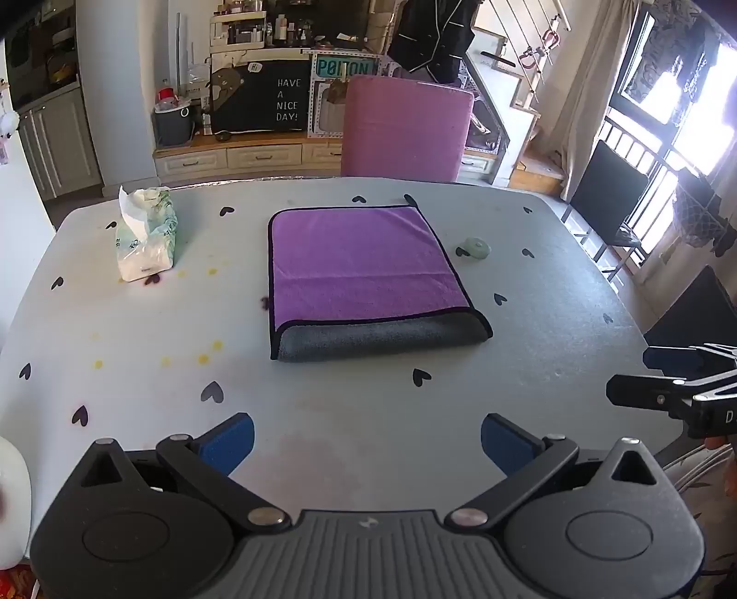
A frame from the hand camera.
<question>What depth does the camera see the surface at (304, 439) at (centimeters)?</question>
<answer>The camera is 36.4 cm from the surface at (304, 439).</answer>
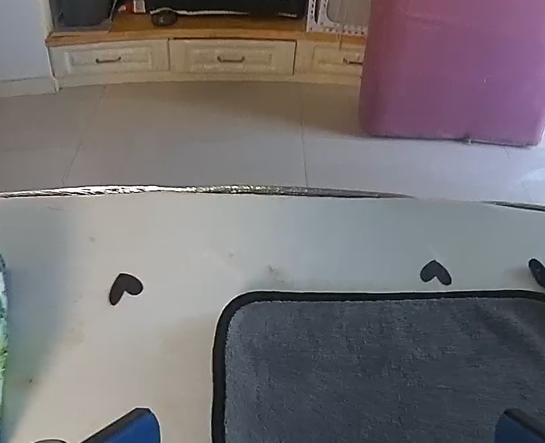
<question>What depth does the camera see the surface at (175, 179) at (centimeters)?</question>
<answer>The camera is 160.4 cm from the surface at (175, 179).</answer>
